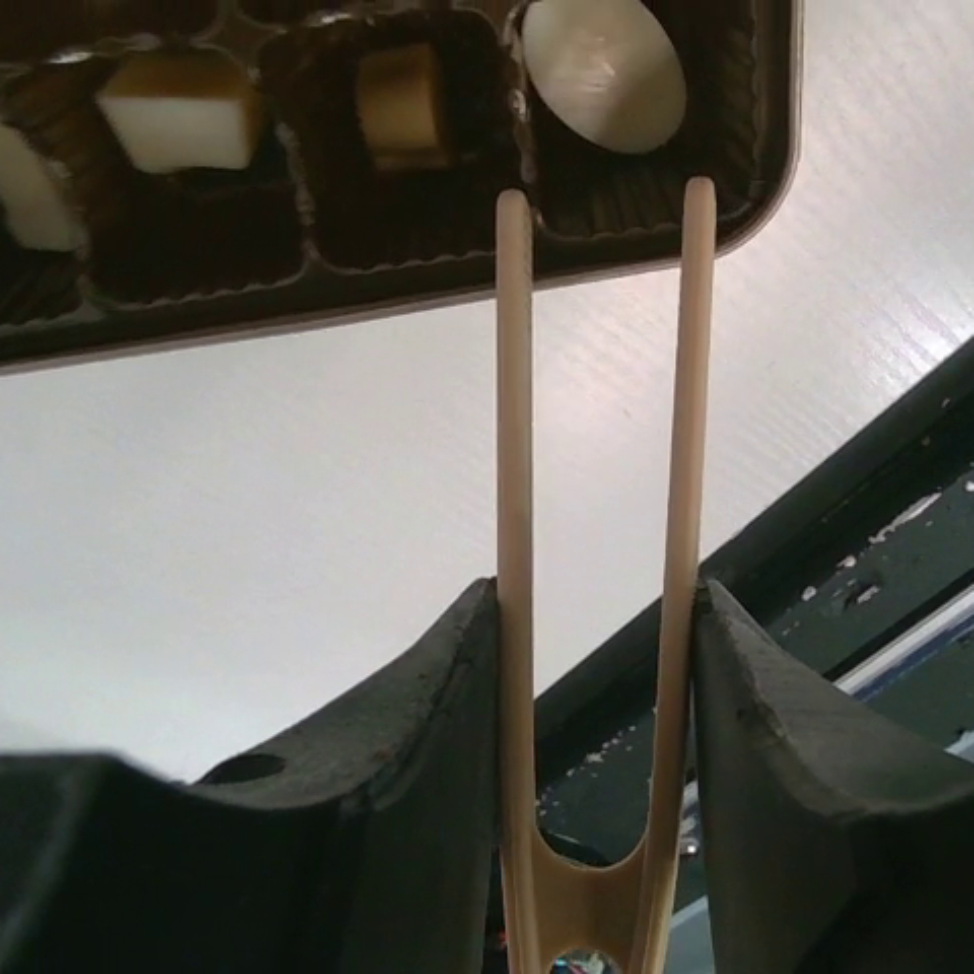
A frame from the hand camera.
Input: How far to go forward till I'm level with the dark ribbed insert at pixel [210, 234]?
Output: 7.0 cm along the approach axis.
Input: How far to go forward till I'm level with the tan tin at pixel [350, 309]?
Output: 5.1 cm along the approach axis.
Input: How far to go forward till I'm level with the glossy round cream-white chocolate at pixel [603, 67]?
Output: 9.5 cm along the approach axis.
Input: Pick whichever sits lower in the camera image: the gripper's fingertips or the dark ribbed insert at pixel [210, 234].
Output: In the camera image, the gripper's fingertips appear lower than the dark ribbed insert at pixel [210, 234].
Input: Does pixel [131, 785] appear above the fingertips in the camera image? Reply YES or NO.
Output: NO.
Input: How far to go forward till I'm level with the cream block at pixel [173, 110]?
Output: 8.0 cm along the approach axis.
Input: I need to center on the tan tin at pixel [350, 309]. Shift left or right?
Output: Left, as far as I can tell.
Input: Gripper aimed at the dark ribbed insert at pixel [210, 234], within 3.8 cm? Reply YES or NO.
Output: NO.
